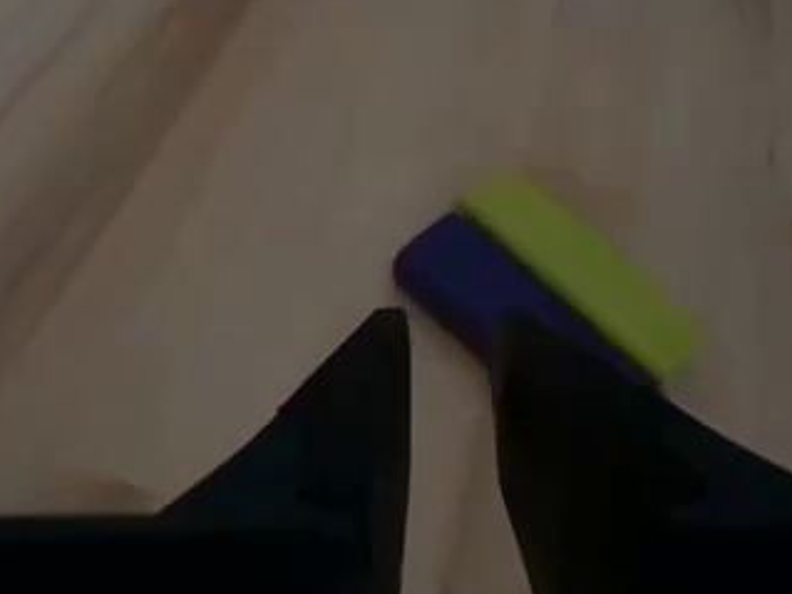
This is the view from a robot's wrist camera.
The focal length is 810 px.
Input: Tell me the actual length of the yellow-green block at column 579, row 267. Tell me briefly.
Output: Looks like 74 mm.
